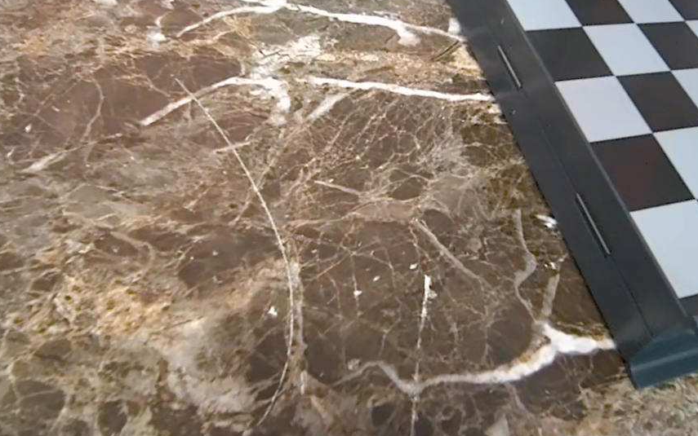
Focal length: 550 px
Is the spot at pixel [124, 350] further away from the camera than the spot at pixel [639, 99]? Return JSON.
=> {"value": false}
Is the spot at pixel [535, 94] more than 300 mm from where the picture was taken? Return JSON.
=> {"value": false}
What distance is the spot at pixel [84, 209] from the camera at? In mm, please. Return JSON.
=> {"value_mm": 193}
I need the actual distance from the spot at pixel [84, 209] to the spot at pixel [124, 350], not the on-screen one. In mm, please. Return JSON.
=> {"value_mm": 50}
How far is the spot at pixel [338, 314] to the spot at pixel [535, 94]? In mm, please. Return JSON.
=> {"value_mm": 112}
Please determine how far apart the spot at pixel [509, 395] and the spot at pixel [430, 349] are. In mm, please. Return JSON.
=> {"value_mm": 28}
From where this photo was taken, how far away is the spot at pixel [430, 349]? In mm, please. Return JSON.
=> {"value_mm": 180}
